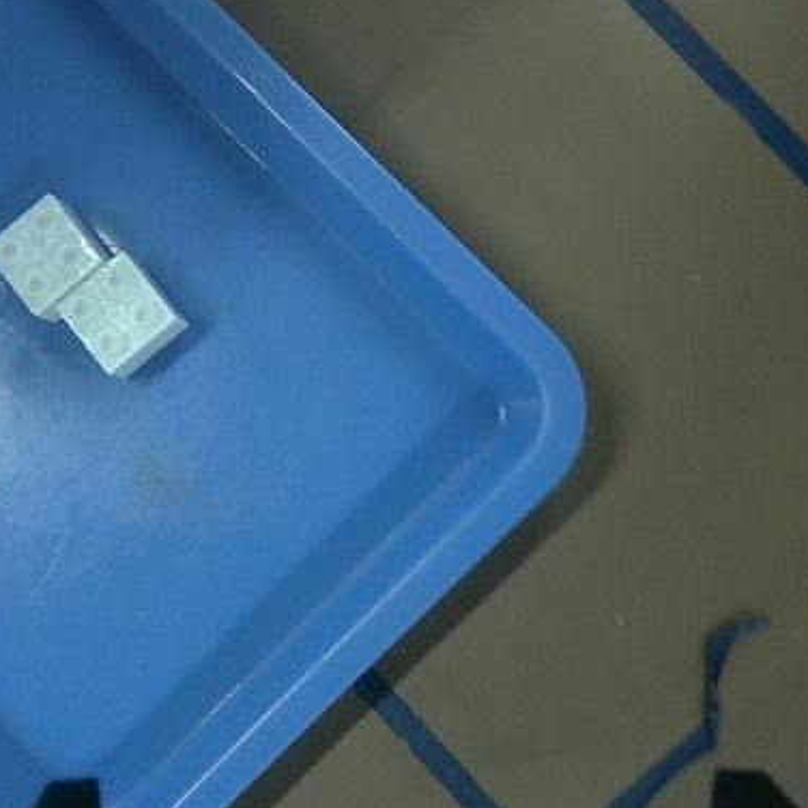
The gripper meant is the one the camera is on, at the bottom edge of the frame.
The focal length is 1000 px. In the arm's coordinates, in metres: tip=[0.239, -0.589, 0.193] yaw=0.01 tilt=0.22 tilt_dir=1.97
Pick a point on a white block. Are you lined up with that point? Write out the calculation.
White block: pixel (123, 319)
Going straight down, the gripper lands at: (413, 652)
Offset right in the image ~ -0.098 m
Offset up in the image ~ 0.119 m
Image right, in the arm's axes = (cos(yaw), sin(yaw)) = (cos(0.01), sin(0.01)) = (1.000, 0.010)
Image up, in the arm's axes = (-sin(yaw), cos(yaw)) = (-0.010, 1.000)
Move = offset right * image right + offset up * image up = -0.098 * (1.000, 0.010) + 0.119 * (-0.010, 1.000) = (-0.099, 0.118) m
New position = tip + move = (0.239, -0.589) + (-0.099, 0.118) = (0.140, -0.471) m
Distance to move = sqrt((-0.099)**2 + 0.118**2) = 0.154 m
Lined up (within 0.02 m)? 0.154 >= 0.02, so no
